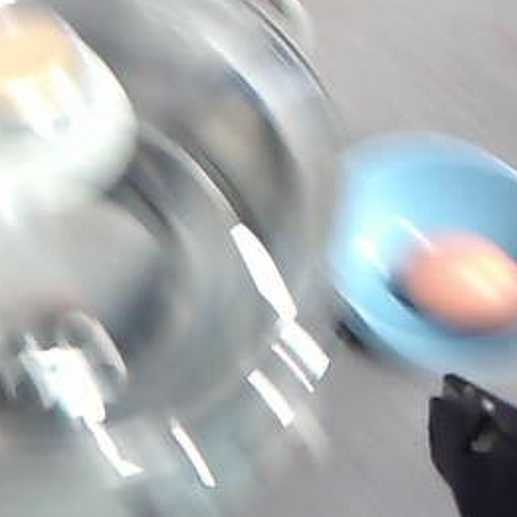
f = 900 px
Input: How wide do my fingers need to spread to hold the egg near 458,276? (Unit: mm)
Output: 56 millimeters
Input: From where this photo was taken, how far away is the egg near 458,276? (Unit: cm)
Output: 43.1 centimeters
